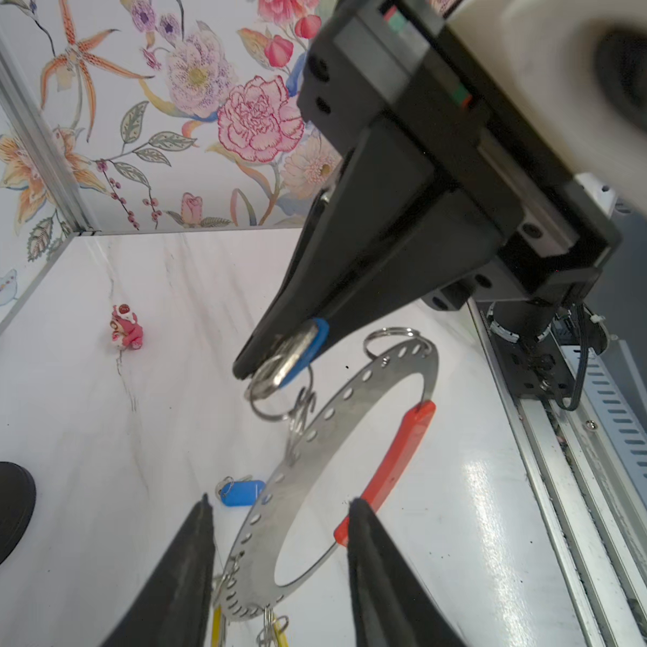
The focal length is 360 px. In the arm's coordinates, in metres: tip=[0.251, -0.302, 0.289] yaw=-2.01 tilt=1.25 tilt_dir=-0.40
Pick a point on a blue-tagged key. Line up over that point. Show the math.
Blue-tagged key: at (238, 493)
Where the gripper would land: (320, 645)
Error right in the image ~ -0.074 m
Error up in the image ~ 0.113 m
Image right, in the arm's axes = (cos(yaw), sin(yaw)) = (cos(-2.01), sin(-2.01)) = (-0.425, -0.905)
Image up, in the arm's axes = (-sin(yaw), cos(yaw)) = (0.905, -0.425)
Move = error right * image right + error up * image up = -0.074 * (-0.425, -0.905) + 0.113 * (0.905, -0.425) = (0.134, 0.019) m
New position = tip + move = (0.251, -0.302) + (0.134, 0.019) = (0.385, -0.283) m
Distance to move = sqrt(0.134**2 + 0.019**2) = 0.135 m
Lined up to begin with (within 0.02 m)? 0.135 >= 0.02, so no
